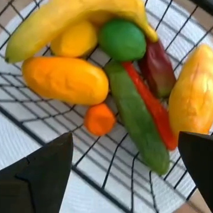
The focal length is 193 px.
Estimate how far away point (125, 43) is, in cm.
23.4
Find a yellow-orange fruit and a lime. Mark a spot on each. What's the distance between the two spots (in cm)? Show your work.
Yellow-orange fruit: at (66, 80), depth ≈ 22.9 cm
Lime: at (122, 39), depth ≈ 23.3 cm
Offset across the image ≈ 8.4 cm
Depth offset = 23.3 - 22.9 = 0.4 cm
Total distance = sqrt(offset across the image^2 + depth offset^2) = sqrt(8.4^2 + 0.4^2) = 8.4 cm
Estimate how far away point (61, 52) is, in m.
0.244
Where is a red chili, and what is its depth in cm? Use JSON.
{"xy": [153, 106], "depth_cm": 24.9}
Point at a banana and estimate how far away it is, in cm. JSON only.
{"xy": [71, 19], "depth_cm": 22.1}
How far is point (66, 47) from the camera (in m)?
0.241
